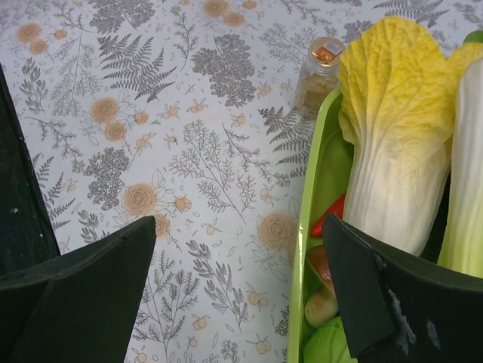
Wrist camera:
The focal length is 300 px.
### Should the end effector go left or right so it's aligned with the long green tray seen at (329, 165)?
Right

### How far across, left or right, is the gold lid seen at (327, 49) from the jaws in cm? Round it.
Right by 9cm

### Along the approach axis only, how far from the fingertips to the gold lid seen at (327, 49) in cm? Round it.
22cm

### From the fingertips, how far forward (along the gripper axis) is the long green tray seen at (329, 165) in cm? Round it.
16cm

